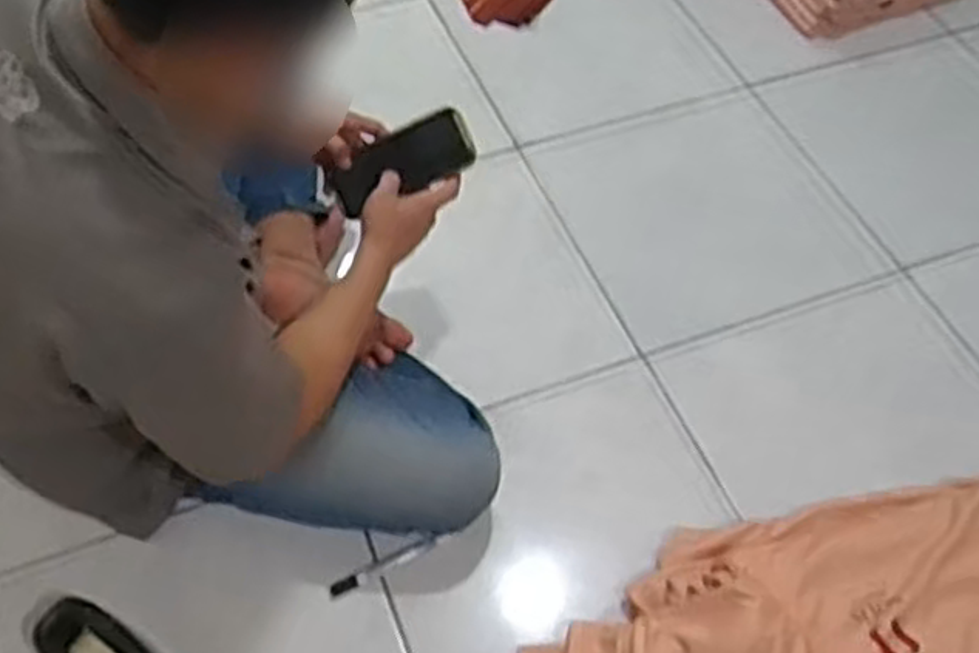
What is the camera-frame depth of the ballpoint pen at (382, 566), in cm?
112.5
